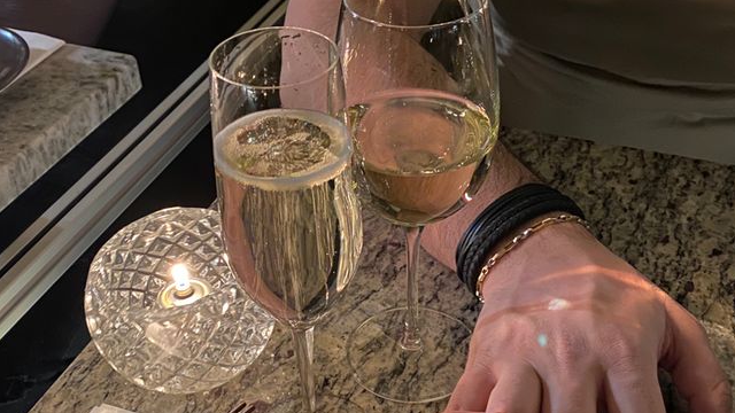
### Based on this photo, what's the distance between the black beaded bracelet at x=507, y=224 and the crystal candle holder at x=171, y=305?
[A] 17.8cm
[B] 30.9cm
[A] 17.8cm

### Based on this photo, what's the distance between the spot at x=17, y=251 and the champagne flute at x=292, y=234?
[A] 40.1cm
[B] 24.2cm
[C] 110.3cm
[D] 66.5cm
[A] 40.1cm

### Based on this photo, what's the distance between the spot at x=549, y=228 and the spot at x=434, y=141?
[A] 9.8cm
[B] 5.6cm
[A] 9.8cm

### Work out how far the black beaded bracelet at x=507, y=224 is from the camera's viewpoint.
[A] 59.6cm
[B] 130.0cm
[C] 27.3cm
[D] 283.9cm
[A] 59.6cm

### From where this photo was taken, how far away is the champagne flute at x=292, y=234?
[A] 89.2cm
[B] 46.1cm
[B] 46.1cm

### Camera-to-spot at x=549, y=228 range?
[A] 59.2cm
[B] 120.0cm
[A] 59.2cm

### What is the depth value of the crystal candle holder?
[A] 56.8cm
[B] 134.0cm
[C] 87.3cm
[A] 56.8cm

